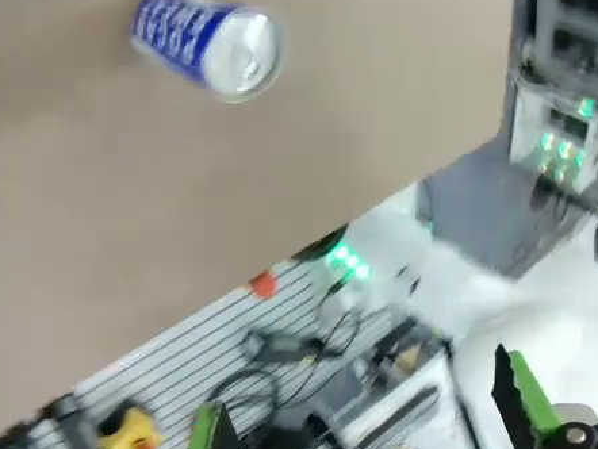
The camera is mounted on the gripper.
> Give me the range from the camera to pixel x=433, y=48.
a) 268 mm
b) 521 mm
b
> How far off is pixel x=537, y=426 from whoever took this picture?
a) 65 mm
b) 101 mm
b
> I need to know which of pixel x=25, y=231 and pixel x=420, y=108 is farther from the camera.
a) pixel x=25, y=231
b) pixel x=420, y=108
b
